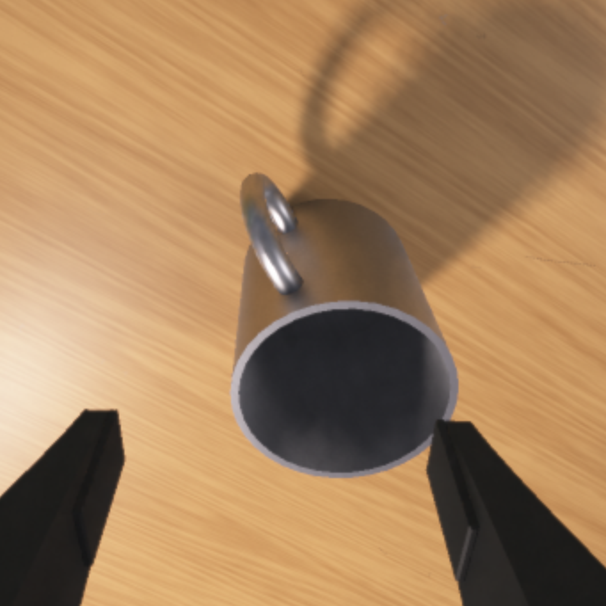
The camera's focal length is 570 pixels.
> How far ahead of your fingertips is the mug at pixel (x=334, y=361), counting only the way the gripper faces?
about 0.135 m
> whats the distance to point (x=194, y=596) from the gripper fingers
about 0.357 m
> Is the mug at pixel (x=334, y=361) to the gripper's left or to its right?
right
